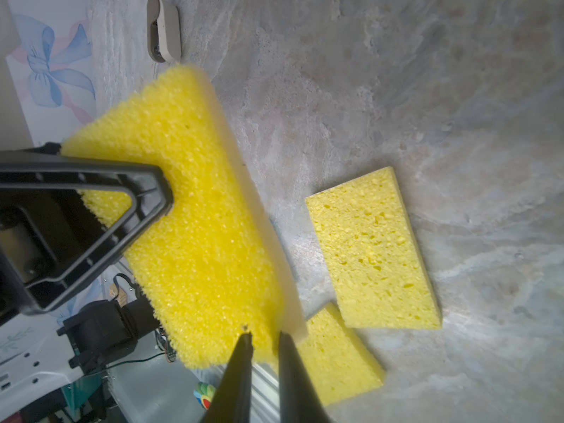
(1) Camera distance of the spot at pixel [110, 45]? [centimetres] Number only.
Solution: 40
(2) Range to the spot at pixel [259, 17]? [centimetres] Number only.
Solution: 24
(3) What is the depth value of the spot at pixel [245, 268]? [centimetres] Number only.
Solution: 10
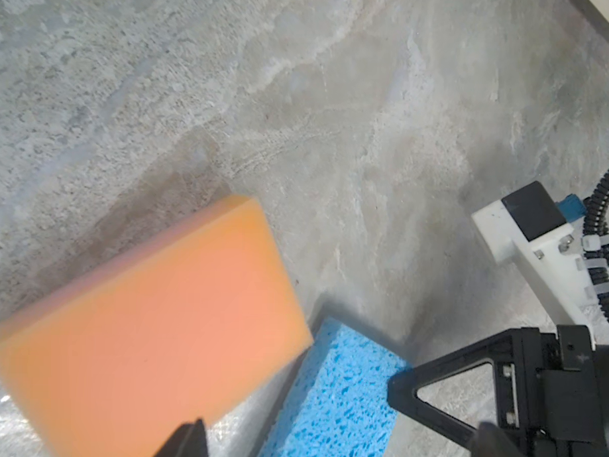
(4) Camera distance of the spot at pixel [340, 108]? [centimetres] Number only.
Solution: 23
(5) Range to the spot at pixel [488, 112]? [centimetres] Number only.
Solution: 29
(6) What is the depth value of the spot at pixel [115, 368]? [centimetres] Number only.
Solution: 17
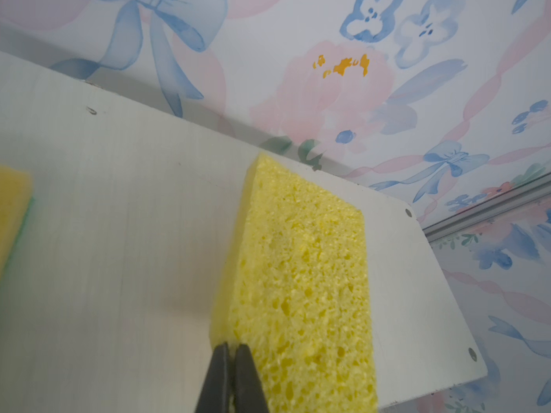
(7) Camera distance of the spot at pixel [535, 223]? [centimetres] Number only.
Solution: 67
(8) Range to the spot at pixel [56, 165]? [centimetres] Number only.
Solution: 13
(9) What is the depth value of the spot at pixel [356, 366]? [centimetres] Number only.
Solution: 12
